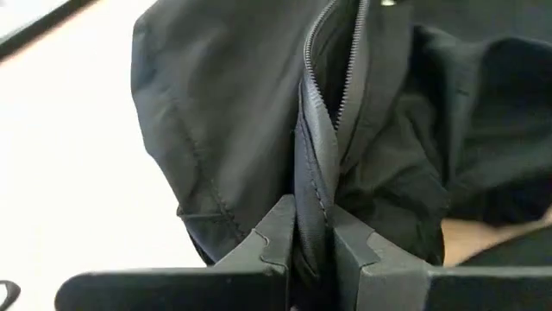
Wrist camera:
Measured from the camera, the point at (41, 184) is 9.8 inches away.
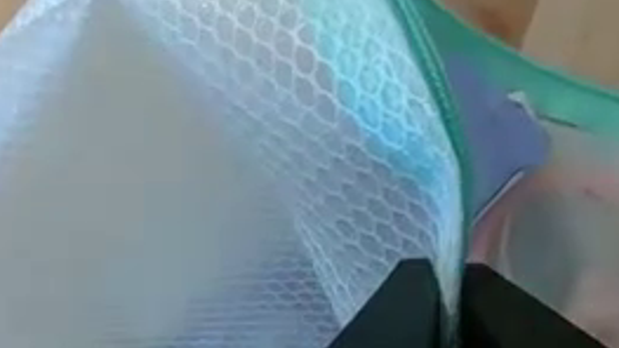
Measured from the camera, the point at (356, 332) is 3.1 inches away.
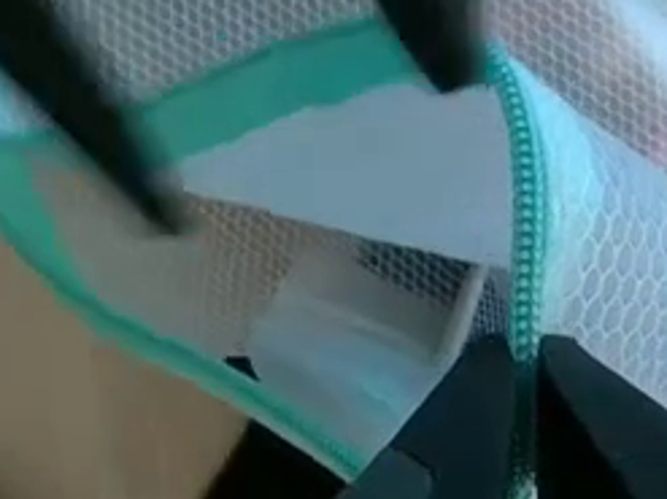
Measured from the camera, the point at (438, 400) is 3.3 inches away.
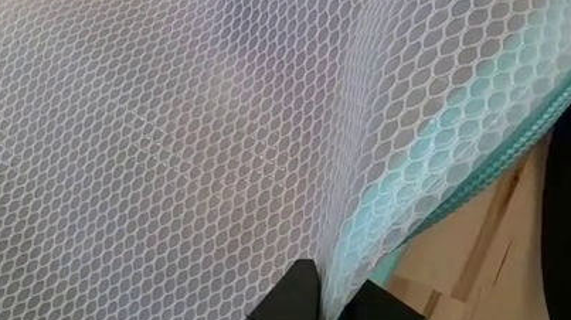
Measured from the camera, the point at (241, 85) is 7.1 inches away.
